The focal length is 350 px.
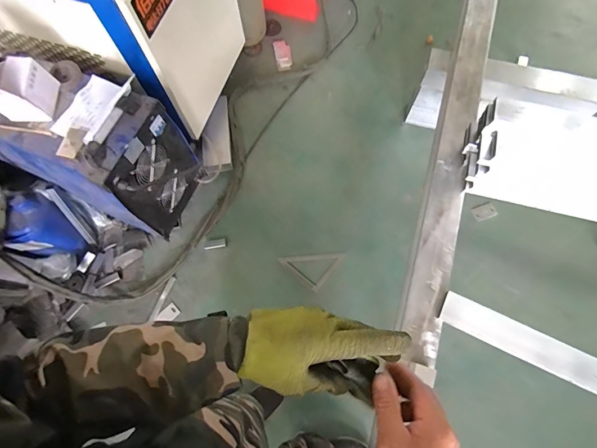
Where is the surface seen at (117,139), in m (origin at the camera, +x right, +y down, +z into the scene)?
(-0.487, -0.226, 0.948)

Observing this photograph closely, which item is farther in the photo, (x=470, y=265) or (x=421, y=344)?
(x=470, y=265)

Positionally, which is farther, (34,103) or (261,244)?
(261,244)

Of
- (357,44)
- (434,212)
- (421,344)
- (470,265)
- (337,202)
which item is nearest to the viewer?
(421,344)

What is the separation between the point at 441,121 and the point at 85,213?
1346 mm

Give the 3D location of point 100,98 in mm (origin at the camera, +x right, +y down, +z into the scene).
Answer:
(-569, -361, 1014)

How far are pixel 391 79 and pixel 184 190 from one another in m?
1.087

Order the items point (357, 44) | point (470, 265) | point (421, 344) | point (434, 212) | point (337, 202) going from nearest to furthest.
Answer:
1. point (421, 344)
2. point (434, 212)
3. point (470, 265)
4. point (337, 202)
5. point (357, 44)

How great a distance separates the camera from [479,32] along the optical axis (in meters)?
1.236

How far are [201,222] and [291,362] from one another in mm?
1184

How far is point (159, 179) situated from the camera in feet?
3.785

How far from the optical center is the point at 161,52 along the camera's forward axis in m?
1.073

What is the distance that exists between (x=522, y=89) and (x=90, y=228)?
1.725 meters

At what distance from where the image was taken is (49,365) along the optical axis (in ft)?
1.078

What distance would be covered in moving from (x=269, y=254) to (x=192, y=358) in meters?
1.088

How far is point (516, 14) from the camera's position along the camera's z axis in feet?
5.742

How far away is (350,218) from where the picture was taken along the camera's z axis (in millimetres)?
1442

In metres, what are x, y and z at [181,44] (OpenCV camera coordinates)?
(-0.383, -0.587, 1.156)

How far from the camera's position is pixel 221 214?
1.449 meters

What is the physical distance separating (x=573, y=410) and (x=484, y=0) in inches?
56.56

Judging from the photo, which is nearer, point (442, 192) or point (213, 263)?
point (442, 192)

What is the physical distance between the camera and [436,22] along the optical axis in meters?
1.818

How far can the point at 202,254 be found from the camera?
1.398 metres
